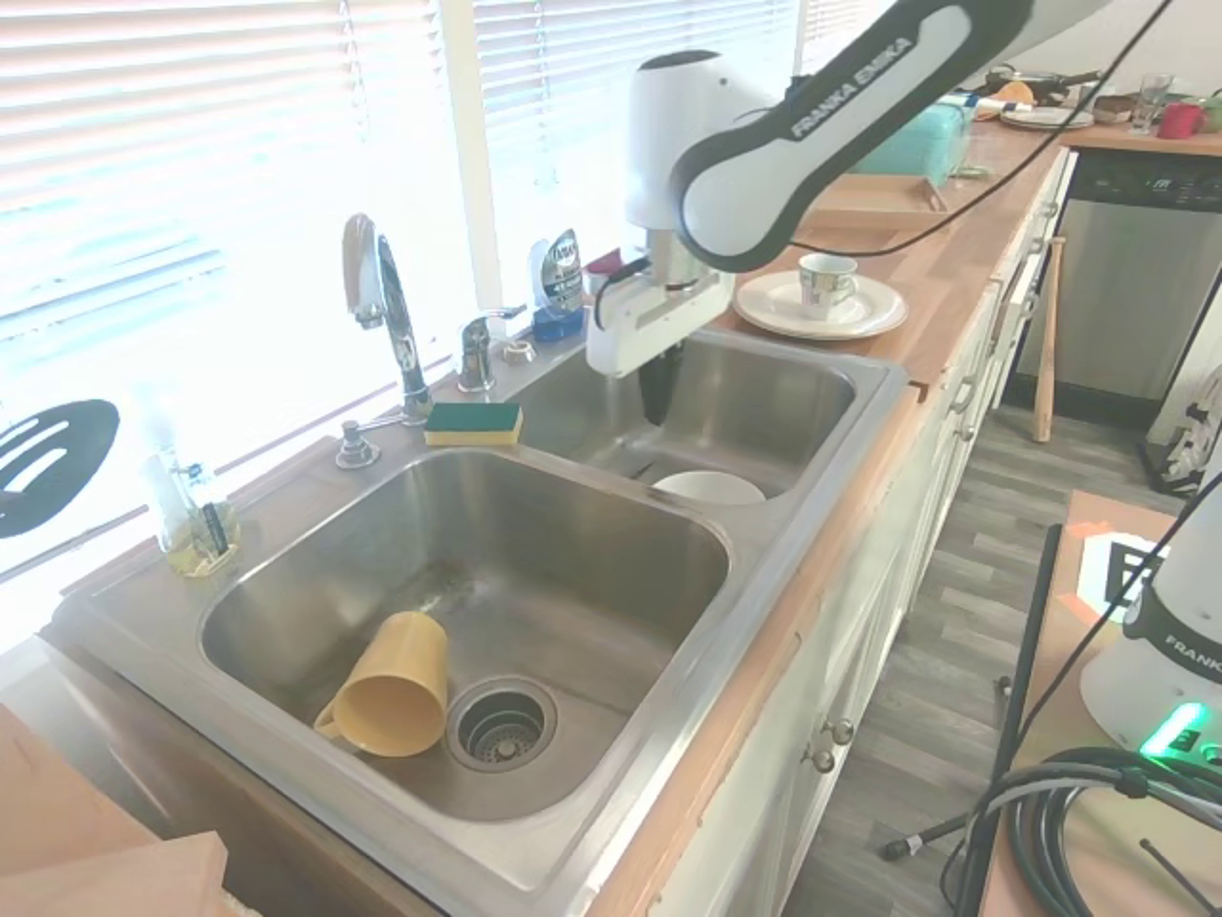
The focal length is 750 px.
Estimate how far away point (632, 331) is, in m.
0.686
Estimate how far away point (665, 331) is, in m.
0.730
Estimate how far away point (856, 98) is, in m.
0.478
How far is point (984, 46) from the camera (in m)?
0.448
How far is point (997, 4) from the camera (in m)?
0.436
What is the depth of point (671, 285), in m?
0.696
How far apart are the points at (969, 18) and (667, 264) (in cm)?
29.1
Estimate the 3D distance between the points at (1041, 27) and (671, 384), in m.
0.431
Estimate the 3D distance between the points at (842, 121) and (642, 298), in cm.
23.8
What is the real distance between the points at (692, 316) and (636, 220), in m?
0.133
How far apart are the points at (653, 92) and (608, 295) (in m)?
0.164
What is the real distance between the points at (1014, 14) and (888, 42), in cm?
7.0
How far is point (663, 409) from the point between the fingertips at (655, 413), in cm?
1.1
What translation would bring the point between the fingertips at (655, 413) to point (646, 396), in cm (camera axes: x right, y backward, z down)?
-1.2, 2.6, -1.6
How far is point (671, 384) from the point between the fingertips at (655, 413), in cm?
3.8
